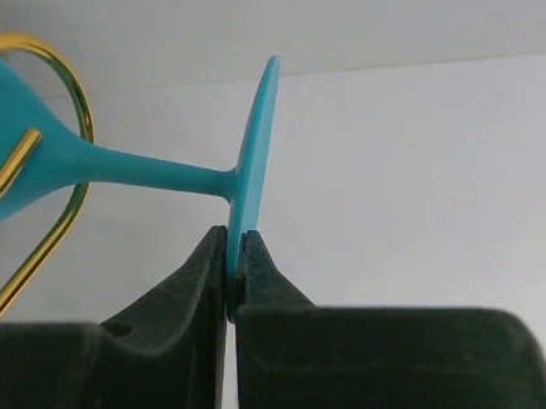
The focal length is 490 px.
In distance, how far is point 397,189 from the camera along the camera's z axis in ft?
1.278

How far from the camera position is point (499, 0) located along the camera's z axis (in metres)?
0.341

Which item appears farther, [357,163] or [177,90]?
[177,90]

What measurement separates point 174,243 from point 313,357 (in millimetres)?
402

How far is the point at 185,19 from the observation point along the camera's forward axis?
1.272ft

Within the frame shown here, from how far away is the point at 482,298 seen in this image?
0.353m

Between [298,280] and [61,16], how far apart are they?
29.4 centimetres

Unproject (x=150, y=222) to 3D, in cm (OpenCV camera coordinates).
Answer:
(-10.9, 1.5, 43.7)

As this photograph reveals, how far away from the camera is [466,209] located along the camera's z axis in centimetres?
37.2

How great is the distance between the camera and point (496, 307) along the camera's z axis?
0.349 m

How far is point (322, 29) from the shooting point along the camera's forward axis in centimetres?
38.5

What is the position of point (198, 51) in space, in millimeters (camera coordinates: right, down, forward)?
(-66, -134, 423)

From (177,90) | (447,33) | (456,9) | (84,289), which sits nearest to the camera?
(456,9)

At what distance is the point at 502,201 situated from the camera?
0.367m

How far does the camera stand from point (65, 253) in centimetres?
44.9

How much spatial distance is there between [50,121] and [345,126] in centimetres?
30.9

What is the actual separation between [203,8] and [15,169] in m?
0.289

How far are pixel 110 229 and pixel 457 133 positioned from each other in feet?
1.013

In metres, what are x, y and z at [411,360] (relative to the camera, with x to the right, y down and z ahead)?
(0.009, 0.010, 0.033)

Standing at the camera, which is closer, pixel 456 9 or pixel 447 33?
pixel 456 9

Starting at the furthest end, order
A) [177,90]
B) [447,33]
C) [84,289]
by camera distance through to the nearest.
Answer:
[177,90], [84,289], [447,33]

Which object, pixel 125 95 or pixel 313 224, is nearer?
pixel 313 224

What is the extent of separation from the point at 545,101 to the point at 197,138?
288mm
